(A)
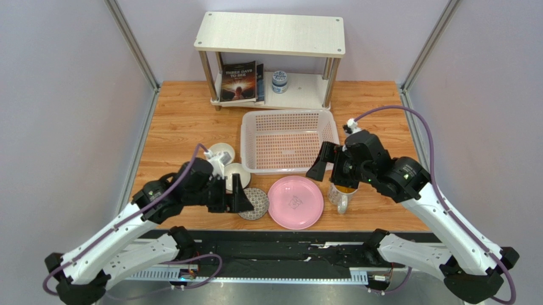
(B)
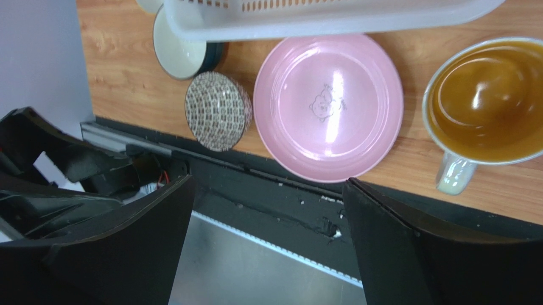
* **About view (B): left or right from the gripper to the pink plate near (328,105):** Right
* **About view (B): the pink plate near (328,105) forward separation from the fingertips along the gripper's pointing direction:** 20.2 cm
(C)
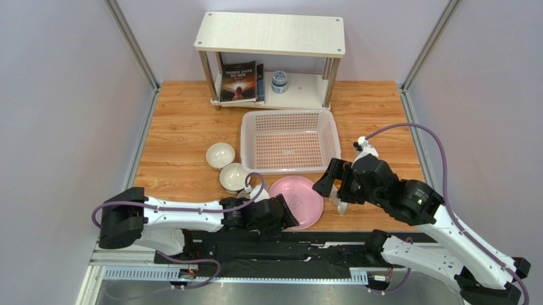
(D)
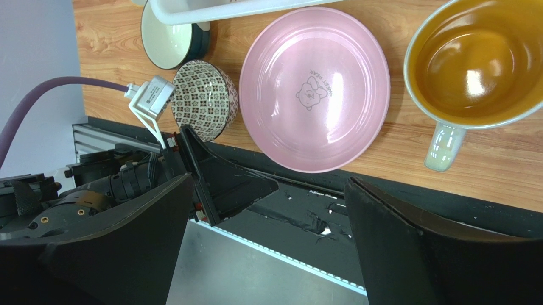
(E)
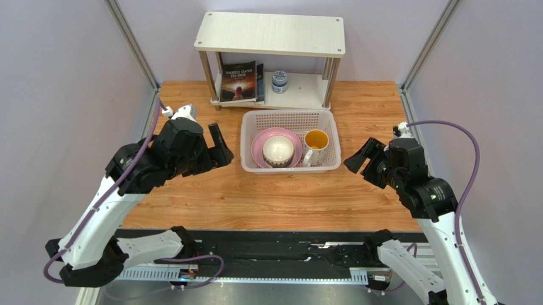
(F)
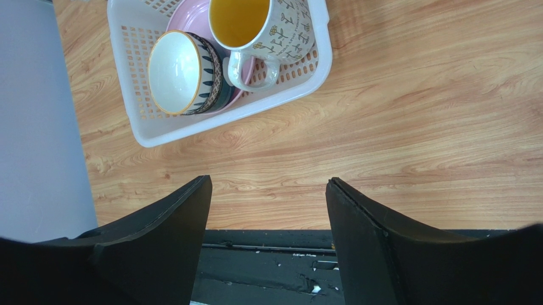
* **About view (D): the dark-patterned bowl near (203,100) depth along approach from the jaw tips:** 21.9 cm
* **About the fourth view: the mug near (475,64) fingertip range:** 25.2 cm
